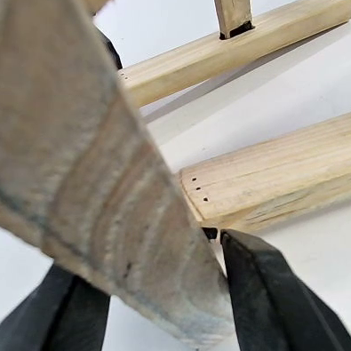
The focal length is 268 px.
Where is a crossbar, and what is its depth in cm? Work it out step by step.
Position in the image: (228, 1)
Edges: (215, 7), (249, 1)
Span in pixels = √((249 - 215)² + (7 - 1)²) = 35 px
Physical span ≈ 2.8 cm
Distance = focal length · physical span / span in pixels = 268 · 2.8 / 35 = 21.4 cm
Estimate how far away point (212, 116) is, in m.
0.22
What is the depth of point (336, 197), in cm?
12.2
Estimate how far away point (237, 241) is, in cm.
7.8
